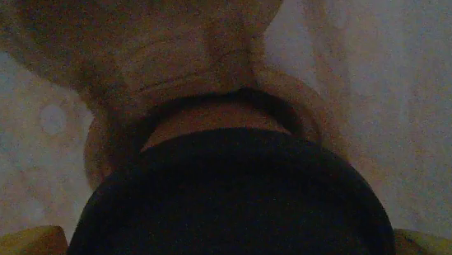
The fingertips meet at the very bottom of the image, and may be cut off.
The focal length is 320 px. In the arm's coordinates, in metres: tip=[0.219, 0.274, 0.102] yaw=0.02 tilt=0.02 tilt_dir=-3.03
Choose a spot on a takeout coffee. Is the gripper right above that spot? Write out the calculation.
Takeout coffee: at (232, 202)
Going straight down, the gripper lands at: (228, 117)
Gap right in the image ≈ 0.002 m
Gap up in the image ≈ 0.030 m (measured parallel to the ground, though from here the point appears below the landing spot)
Image right, in the arm's axes = (cos(yaw), sin(yaw)) = (cos(0.02), sin(0.02)) = (1.000, 0.020)
Image up, in the arm's axes = (-sin(yaw), cos(yaw)) = (-0.020, 1.000)
Move = gap right · image right + gap up · image up = 0.002 · (1.000, 0.020) + 0.030 · (-0.020, 1.000) = (0.001, 0.030) m
New position = tip + move = (0.219, 0.274) + (0.001, 0.030) = (0.220, 0.304) m
Distance to move = √(0.001² + 0.030²) = 0.030 m
Lined up (within 0.02 m)? 0.030 ≥ 0.02, so no
